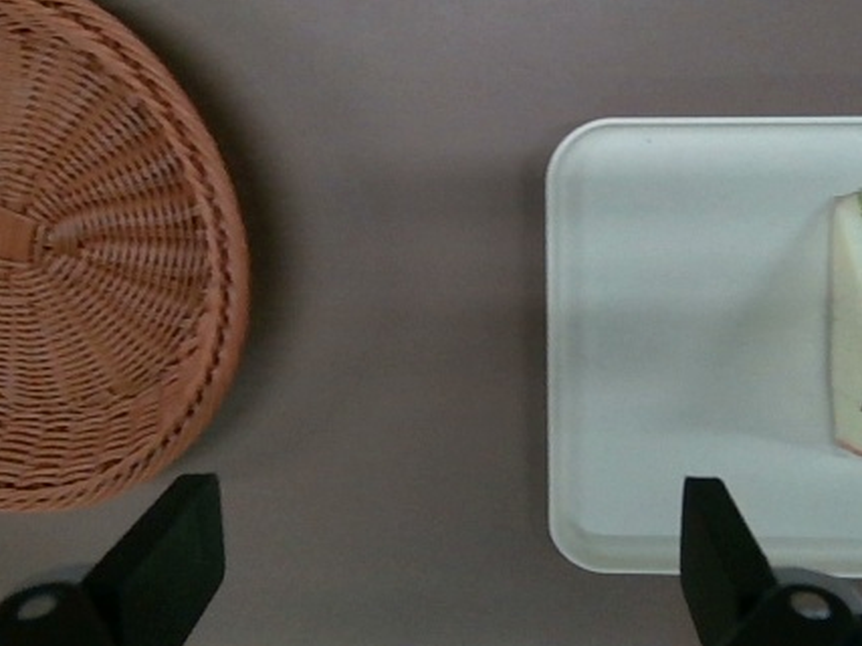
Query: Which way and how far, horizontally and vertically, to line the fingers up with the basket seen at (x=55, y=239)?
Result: left 237 mm and up 6 mm
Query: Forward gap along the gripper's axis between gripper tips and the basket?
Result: approximately 266 mm
